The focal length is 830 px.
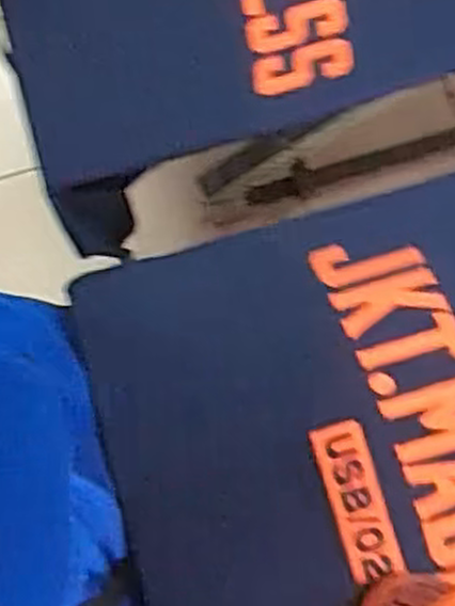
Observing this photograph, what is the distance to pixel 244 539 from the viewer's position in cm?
58.4

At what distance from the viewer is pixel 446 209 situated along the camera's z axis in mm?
579

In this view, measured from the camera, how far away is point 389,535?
22.36 inches

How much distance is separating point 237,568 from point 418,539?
12.3 cm

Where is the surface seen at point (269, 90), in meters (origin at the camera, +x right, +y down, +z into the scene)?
(0.032, -0.161, 0.611)

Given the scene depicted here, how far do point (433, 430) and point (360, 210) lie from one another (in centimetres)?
16.0

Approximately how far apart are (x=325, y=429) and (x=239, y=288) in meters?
0.12

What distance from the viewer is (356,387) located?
0.58 meters

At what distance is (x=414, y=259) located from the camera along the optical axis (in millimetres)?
586

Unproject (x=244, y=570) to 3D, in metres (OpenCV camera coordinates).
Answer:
(0.012, 0.180, 0.579)

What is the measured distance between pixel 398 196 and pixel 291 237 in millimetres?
82

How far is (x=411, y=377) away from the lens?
57.8cm

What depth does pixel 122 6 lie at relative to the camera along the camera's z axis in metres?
0.62

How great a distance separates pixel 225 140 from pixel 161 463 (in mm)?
241

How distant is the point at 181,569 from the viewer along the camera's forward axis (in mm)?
582

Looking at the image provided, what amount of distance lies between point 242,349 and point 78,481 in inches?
6.22

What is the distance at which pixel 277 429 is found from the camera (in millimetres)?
590

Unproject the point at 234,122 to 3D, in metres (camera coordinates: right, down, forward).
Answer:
(0.005, -0.137, 0.616)
